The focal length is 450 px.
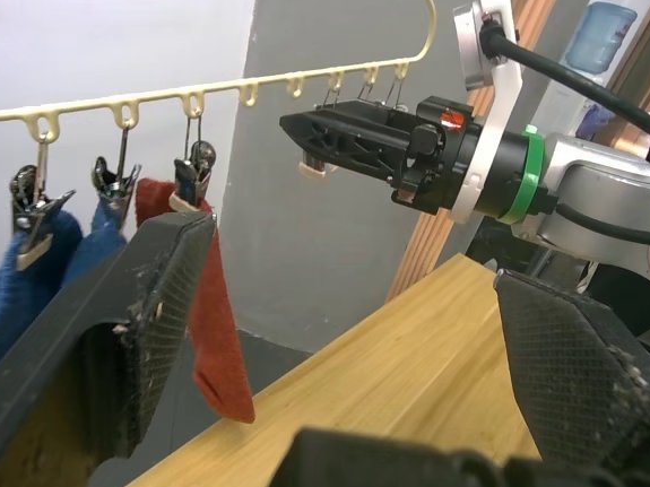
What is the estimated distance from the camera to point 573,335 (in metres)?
0.077

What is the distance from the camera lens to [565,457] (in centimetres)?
7.5

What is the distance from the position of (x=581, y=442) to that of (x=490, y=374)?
46.0cm

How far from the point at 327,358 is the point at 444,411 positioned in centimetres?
14.1

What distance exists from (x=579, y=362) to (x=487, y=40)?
170 millimetres

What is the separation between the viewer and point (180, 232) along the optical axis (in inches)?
3.16

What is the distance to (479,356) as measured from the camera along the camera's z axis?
51.8cm

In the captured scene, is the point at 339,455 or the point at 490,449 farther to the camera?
the point at 490,449

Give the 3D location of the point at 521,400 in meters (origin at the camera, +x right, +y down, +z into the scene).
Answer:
(0.040, 0.032, 0.091)

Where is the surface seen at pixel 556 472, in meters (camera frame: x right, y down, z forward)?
(0.028, 0.027, 0.052)

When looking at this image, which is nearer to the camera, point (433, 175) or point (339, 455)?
point (339, 455)

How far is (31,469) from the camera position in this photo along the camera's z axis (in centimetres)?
5.3

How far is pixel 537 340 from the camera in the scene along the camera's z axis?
8.7cm

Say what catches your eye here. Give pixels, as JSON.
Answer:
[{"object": "water-cooler bottle", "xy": [598, 37]}]

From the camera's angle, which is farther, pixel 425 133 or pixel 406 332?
pixel 406 332

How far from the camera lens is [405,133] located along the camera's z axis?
0.228 meters

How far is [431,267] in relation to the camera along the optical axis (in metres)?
0.690
